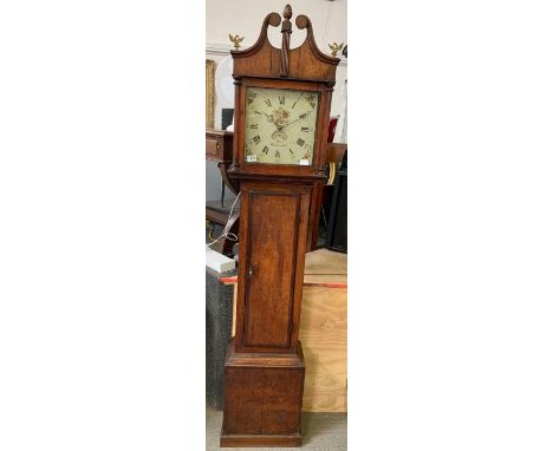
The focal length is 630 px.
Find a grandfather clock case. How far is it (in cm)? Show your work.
Pixel: (273, 228)
Opposite edges: (259, 444), (287, 5)
Span in the image = √((287 − 259)² + (444 − 5)²) = 440 px
Physical span ≈ 213.8 cm
Depth = focal length × physical span ÷ span in the image = 630 × 213.8 ÷ 440 = 306.1 cm
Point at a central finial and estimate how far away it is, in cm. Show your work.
Pixel: (285, 40)
Opposite edges: (284, 76), (287, 5)
Span in the image = √((287 − 284)² + (76 − 5)²) = 71 px
Physical span ≈ 30.9 cm
Depth = focal length × physical span ÷ span in the image = 630 × 30.9 ÷ 71 = 274.2 cm
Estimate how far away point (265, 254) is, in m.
3.09
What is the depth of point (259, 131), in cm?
287.8
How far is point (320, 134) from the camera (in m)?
2.89
